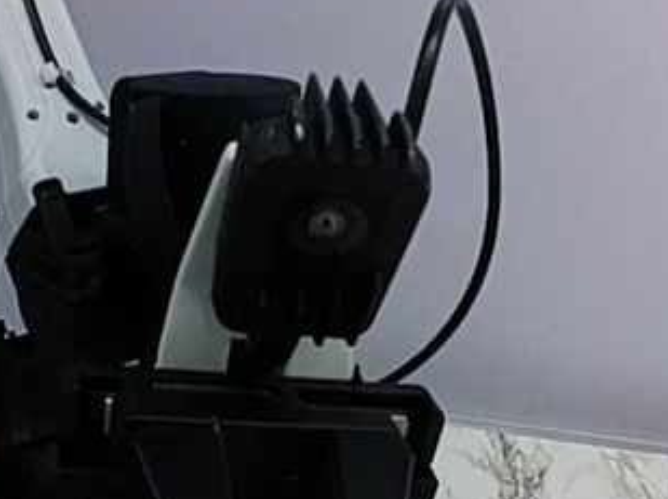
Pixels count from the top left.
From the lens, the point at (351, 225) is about 14.1 centimeters away.
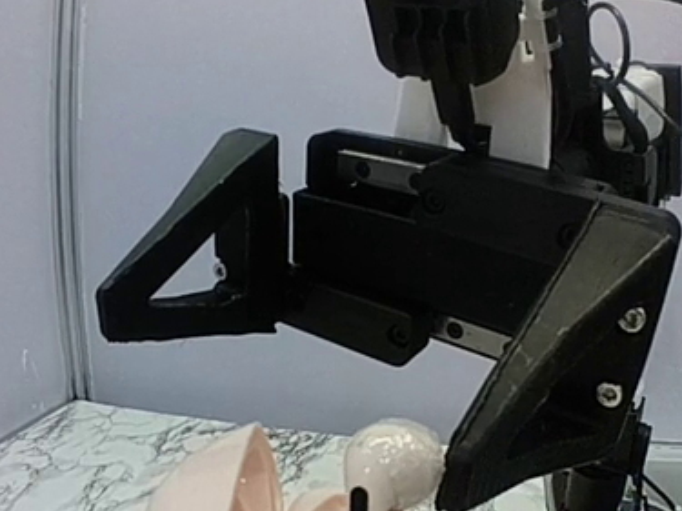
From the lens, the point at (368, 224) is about 19.0 centimeters away.
